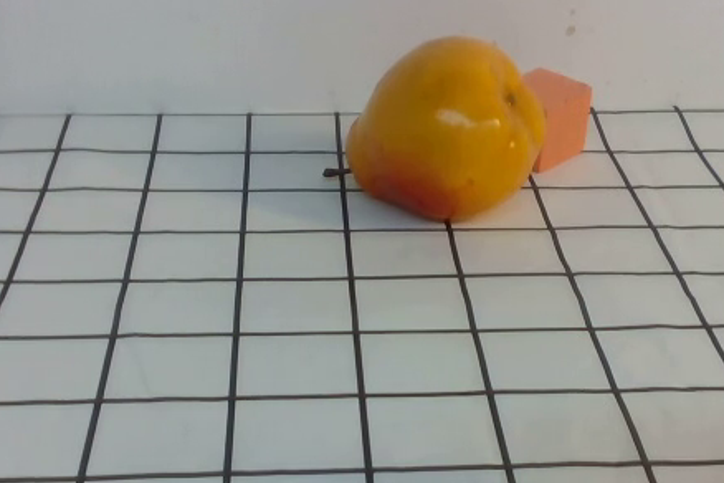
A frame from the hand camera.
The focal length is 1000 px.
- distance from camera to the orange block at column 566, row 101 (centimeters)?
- I'd estimate 51.4 centimeters.
